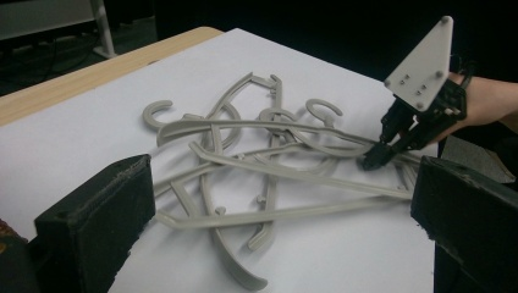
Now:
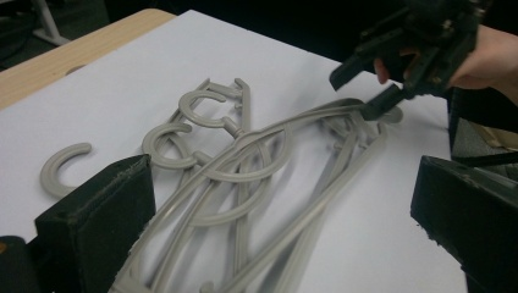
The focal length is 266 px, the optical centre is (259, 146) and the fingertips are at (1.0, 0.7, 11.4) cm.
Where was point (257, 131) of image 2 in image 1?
[286, 110]
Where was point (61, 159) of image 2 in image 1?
[153, 108]
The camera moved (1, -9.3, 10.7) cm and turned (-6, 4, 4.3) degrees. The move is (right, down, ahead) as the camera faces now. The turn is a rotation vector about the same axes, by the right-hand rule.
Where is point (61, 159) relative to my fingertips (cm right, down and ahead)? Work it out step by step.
In image 1: (153, 108)
Lens distortion: small
Corrected for the turn = (153, 108) rotated by (6, -4, -4.3) degrees = (125, 87)
Parallax in y = 87 - 159 = -72 px
Pixels from centre = 87 - 146 = -59 px
Depth = (focal length * move down - pixels from centre * move ahead) / parallax = (266 * (-9.3) - (-59) * 10.7) / (-72) = (-2473.8 - (-631.3)) / (-72) = -1842.5 / (-72) = 25.6 cm
Right of the camera: about -19.2 cm
Down from the camera: about 1.2 cm
From the fingertips = (right, down, depth) - fingertips = (-19.2, 1.2, 25.6) - (1.0, 0.7, 11.4) = (-20.2, 0.5, 14.2) cm
Between the fingers? no
